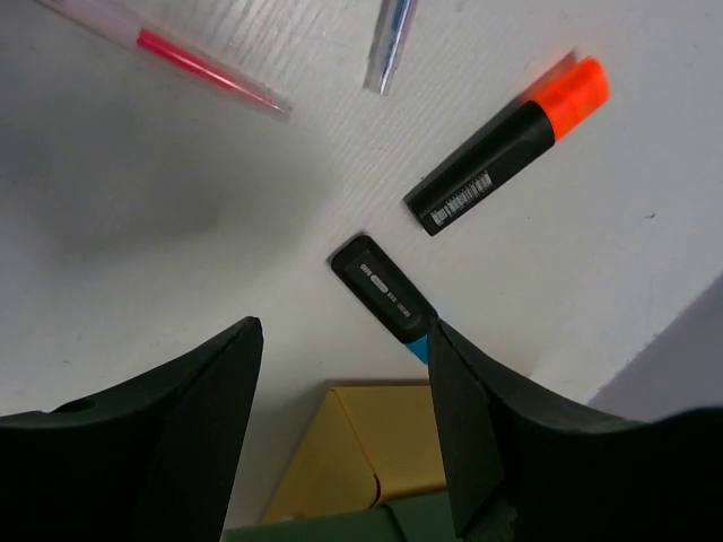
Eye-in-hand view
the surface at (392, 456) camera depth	23.4 centimeters.
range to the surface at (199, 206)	17.2 centimeters.
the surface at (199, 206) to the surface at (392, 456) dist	15.9 centimeters.
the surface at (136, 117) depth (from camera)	14.6 centimeters.
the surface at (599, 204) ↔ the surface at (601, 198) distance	0.5 centimeters.
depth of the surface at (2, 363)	17.6 centimeters.
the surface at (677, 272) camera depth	37.3 centimeters.
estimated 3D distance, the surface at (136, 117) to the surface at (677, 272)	41.5 centimeters.
